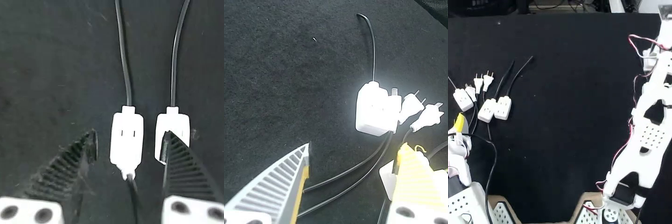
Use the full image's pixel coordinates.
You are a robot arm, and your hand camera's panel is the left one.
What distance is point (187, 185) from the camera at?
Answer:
8.9 cm.
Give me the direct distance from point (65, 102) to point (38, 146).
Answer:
5.1 cm.
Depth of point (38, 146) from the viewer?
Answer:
21.2 cm.
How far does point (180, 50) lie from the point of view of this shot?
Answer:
21.8 cm.
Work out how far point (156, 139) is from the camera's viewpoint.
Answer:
22.1 cm.
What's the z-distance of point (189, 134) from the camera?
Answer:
21.7 cm.
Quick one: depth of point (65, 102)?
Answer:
21.0 cm.
